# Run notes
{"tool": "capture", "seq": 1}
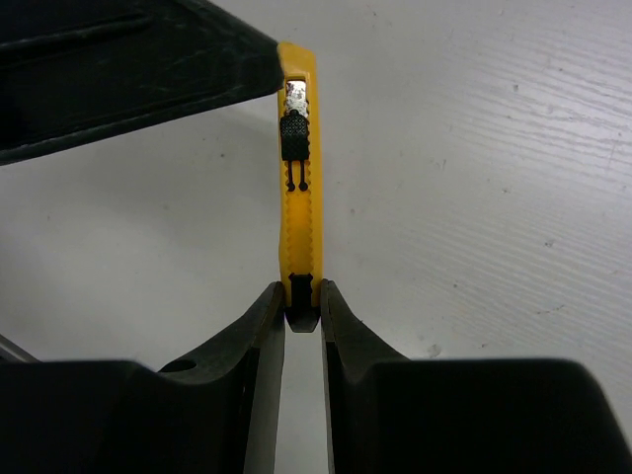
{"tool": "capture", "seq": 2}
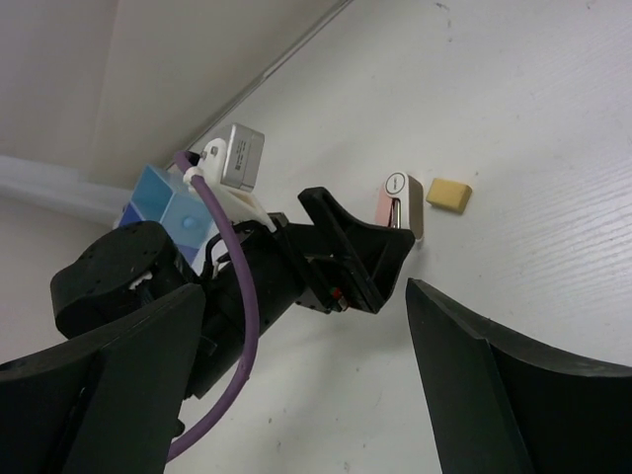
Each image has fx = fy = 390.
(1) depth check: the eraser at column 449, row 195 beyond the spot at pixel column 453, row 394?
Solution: yes
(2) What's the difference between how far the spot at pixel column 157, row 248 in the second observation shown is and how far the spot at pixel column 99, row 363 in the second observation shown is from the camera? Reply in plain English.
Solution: The distance from the camera to the spot at pixel column 157, row 248 in the second observation shown exceeds that to the spot at pixel column 99, row 363 in the second observation shown by 12.5 cm.
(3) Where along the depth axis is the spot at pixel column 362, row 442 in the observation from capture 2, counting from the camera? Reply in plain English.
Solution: The depth of the spot at pixel column 362, row 442 in the observation from capture 2 is 33.7 cm.
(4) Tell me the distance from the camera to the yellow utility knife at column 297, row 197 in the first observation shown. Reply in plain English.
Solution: Along the camera's viewing axis, the yellow utility knife at column 297, row 197 in the first observation shown is 13.8 cm out.
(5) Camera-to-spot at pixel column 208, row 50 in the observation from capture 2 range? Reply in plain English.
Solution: The estimated depth of the spot at pixel column 208, row 50 in the observation from capture 2 from the camera is 61.0 cm.
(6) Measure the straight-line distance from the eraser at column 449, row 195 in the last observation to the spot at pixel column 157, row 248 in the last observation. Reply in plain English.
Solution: The estimated distance from the spot at pixel column 157, row 248 in the last observation to the eraser at column 449, row 195 in the last observation is 23.3 cm.
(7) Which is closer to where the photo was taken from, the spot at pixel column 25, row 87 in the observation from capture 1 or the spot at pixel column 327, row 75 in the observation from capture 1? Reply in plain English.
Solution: Checking the spot at pixel column 25, row 87 in the observation from capture 1 against the spot at pixel column 327, row 75 in the observation from capture 1, the one with less depth is the spot at pixel column 25, row 87 in the observation from capture 1.
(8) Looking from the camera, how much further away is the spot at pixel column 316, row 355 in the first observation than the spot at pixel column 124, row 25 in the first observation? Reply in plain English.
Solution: The camera's distance to the spot at pixel column 316, row 355 in the first observation is greater than its distance to the spot at pixel column 124, row 25 in the first observation by 14.8 cm.
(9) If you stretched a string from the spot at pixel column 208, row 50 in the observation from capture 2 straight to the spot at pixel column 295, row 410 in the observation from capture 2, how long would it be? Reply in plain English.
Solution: The actual distance between the spot at pixel column 208, row 50 in the observation from capture 2 and the spot at pixel column 295, row 410 in the observation from capture 2 is close to 54.0 cm.
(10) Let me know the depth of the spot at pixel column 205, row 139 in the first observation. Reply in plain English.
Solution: Seen from the camera, the spot at pixel column 205, row 139 in the first observation lies at a depth of 25.5 cm.
